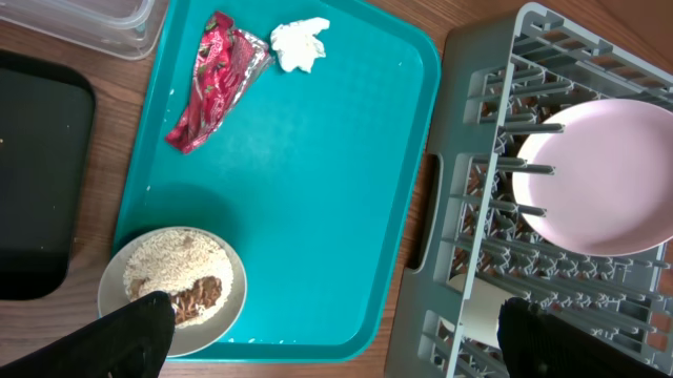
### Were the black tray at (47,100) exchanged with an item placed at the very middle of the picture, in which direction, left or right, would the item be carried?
Left

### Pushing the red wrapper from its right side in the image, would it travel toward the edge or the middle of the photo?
The edge

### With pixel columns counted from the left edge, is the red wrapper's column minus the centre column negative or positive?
Negative

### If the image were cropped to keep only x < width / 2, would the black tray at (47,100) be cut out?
No

